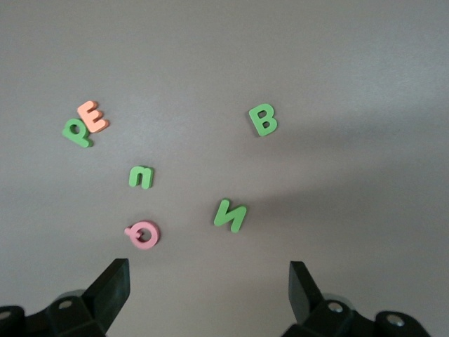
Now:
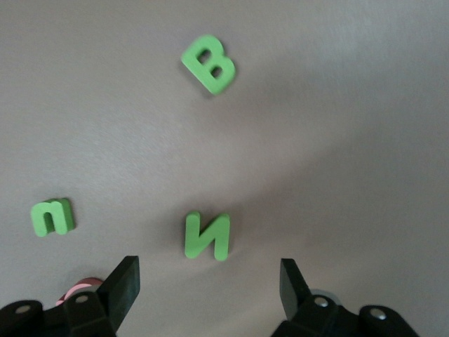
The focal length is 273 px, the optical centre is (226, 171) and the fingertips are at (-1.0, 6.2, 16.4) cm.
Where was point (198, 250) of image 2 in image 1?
[222, 222]
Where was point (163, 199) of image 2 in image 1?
[210, 186]
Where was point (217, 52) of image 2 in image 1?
[270, 113]
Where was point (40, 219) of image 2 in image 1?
[135, 176]
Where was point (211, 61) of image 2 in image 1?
[264, 117]
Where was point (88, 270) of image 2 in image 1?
[149, 215]
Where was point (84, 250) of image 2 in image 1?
[152, 202]
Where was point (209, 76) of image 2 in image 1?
[261, 125]
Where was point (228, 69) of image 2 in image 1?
[273, 124]
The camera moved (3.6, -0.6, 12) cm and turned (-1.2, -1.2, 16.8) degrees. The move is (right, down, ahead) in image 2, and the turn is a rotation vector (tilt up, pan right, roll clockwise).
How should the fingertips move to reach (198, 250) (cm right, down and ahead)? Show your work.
Same point in image 1: (222, 222)
Lens distortion: small
Without the rotation = (222, 222) rotated by (1.2, 1.2, -16.8) degrees = (242, 214)
Disparity in x = 242 - 198 = 44 px
Pixels from centre = 242 - 226 = 16 px
Depth = (focal length * move right - pixels from centre * move ahead) / disparity = (273 * 3.6 - 16 * 12) / 44 = (982.8 - 192) / 44 = 790.8 / 44 = 18.0 cm
Right of the camera = (x - centre x) * depth / focal length = (198 - 226) * 18.0 / 273 = -1.8 cm
Down from the camera = (y - centre y) * depth / focal length = (250 - 171) * 18.0 / 273 = 5.2 cm
Offset = (right, down, depth) - fingertips = (-1.8, 5.2, 18.0) - (-1.0, 6.2, 16.4) = (-0.8, -1.0, 1.6) cm
Between the fingers? no
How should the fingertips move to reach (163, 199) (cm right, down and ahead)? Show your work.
Same point in image 1: (210, 186)
Lens distortion: small
Without the rotation = (210, 186) rotated by (1.2, 1.2, -16.8) degrees = (220, 183)
Disparity in x = 220 - 163 = 57 px
Pixels from centre = 220 - 226 = -6 px
Depth = (focal length * move right - pixels from centre * move ahead) / disparity = (273 * 3.6 - (-6) * 12) / 57 = (982.8 - (-72)) / 57 = 1054.8 / 57 = 18.5 cm
Right of the camera = (x - centre x) * depth / focal length = (163 - 226) * 18.5 / 273 = -4.3 cm
Down from the camera = (y - centre y) * depth / focal length = (199 - 171) * 18.5 / 273 = 1.9 cm
Offset = (right, down, depth) - fingertips = (-4.3, 1.9, 18.5) - (-1.0, 6.2, 16.4) = (-3.3, -4.3, 2.1) cm
Between the fingers? no
